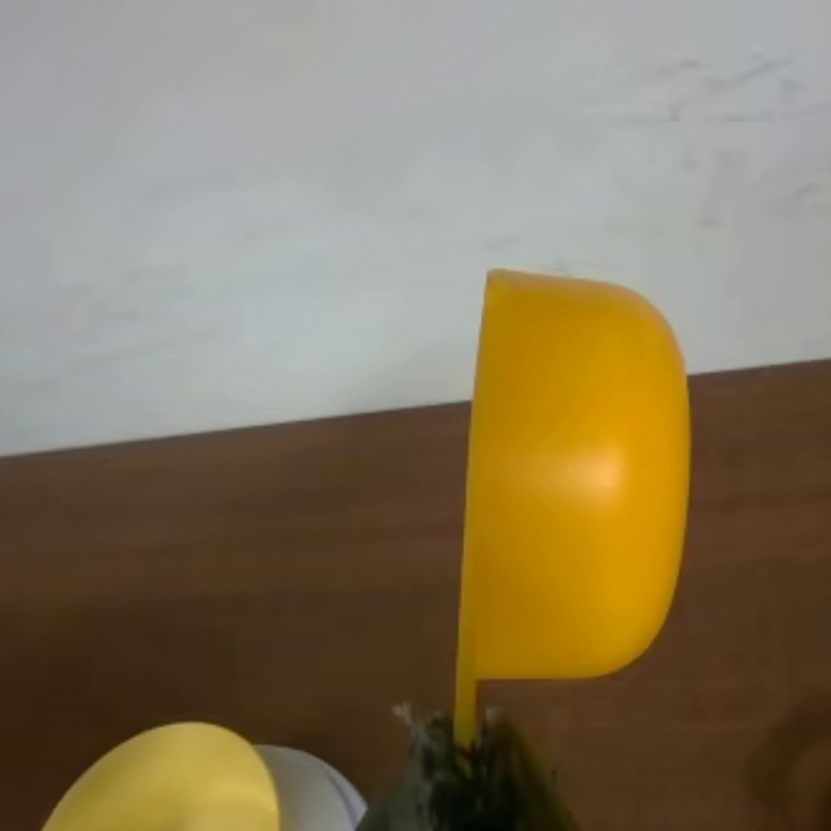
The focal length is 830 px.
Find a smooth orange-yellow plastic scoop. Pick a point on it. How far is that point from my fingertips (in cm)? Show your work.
Where the fingertips would meet: pixel (478, 756), depth ~ 9.5 cm
Smooth orange-yellow plastic scoop: pixel (578, 421), depth ~ 9.9 cm
Forward = object depth - fingertip depth = 9.9 - 9.5 = 0.4 cm
Right of the fingertips ~ 1.2 cm
Down from the fingertips ~ -3.9 cm
Total distance = sqrt(forward**2 + right**2 + down**2) = sqrt(0.4**2 + 1.2**2 + (-3.9)**2) = 4.1 cm
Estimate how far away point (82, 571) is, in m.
0.582
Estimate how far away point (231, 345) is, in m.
0.576
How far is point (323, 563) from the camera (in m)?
0.527
